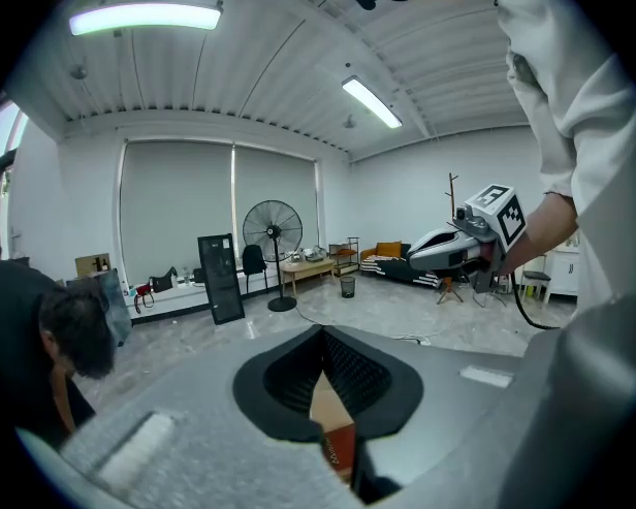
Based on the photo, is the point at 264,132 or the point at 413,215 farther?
the point at 413,215

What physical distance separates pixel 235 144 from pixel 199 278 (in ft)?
7.241

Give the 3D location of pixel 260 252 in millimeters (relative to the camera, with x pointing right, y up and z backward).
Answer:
(-920, 32, -2415)

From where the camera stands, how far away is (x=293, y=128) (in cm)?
234.4

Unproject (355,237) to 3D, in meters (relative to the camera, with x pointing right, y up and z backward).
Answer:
(0.902, 0.396, -3.652)

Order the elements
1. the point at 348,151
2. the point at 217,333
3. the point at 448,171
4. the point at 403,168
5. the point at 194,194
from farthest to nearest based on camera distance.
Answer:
the point at 348,151
the point at 403,168
the point at 448,171
the point at 194,194
the point at 217,333

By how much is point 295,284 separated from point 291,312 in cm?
104.4

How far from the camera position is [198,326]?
1.518 metres

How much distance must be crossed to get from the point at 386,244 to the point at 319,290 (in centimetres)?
176.9

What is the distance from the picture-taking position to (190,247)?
190.3 centimetres

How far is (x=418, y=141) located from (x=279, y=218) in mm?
3039

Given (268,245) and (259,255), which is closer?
(268,245)

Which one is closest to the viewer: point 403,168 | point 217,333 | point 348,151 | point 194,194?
point 217,333

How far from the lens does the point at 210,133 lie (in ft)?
5.548

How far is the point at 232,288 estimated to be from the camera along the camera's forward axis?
1.708m

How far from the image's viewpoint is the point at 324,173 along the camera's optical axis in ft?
10.222

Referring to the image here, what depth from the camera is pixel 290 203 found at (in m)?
2.913

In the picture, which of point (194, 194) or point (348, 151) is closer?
point (194, 194)

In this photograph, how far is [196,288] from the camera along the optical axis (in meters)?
1.843

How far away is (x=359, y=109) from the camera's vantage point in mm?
1845

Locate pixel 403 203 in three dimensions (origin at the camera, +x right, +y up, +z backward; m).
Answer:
(1.733, 1.027, -2.856)

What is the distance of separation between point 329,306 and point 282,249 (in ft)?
3.294

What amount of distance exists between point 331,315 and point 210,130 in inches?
123.90
